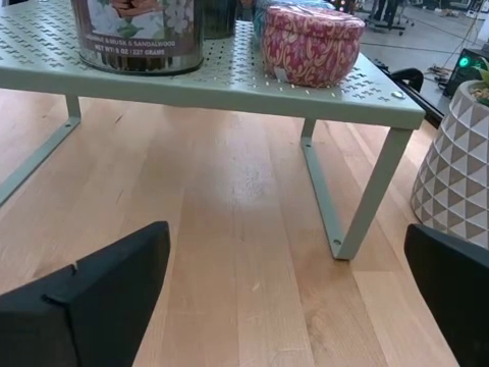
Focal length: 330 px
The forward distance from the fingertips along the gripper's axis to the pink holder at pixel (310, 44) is 11 cm.
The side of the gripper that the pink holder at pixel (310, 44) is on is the right.
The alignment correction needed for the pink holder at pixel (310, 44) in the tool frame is 2 cm right and 6 cm up.
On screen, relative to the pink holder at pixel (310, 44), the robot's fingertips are lower.
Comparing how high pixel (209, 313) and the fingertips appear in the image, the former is lower.
